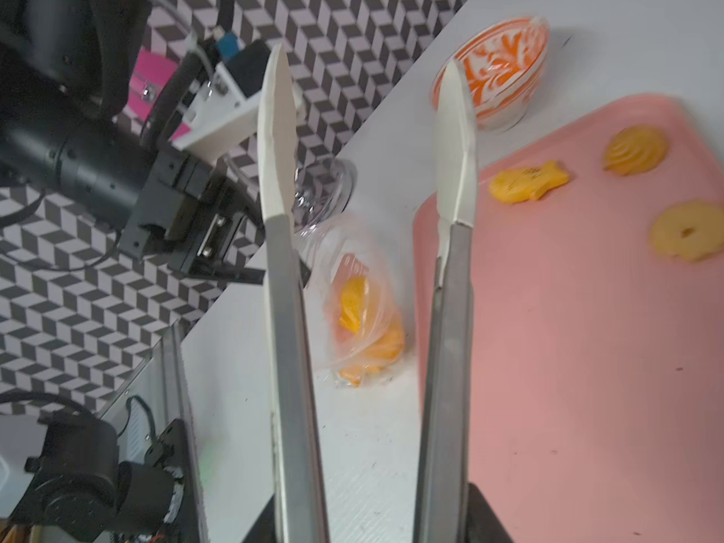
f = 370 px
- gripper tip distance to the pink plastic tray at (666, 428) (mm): 195
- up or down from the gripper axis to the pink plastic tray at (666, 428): down
